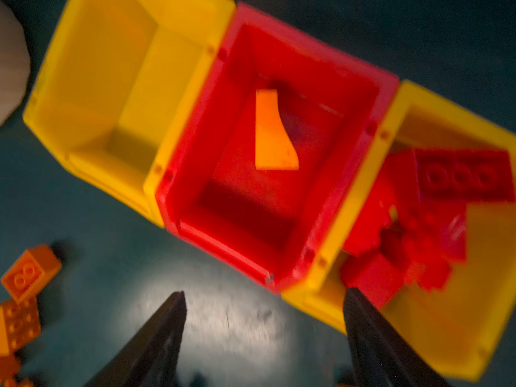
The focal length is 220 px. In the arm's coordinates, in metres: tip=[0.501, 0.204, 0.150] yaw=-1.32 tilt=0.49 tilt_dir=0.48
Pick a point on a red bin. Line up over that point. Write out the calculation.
Red bin: pixel (378, 100)
Going straight down, the gripper lands at: (268, 233)
Error right in the image ≈ 0.075 m
Error up in the image ≈ 0.099 m
Image right, in the arm's axes = (cos(yaw), sin(yaw)) = (cos(-1.32), sin(-1.32)) = (0.248, -0.969)
Image up, in the arm's axes = (-sin(yaw), cos(yaw)) = (0.969, 0.248)
Move = error right × image right + error up × image up = 0.075 × (0.248, -0.969) + 0.099 × (0.969, 0.248) = (0.115, -0.048) m
Goal = tip + move = (0.501, 0.204) + (0.115, -0.048) = (0.616, 0.156) m
Distance to move = √(0.115² + (-0.048)²) = 0.125 m
Lined up to begin with (within 0.02 m)? 0.125 ≥ 0.02, so no
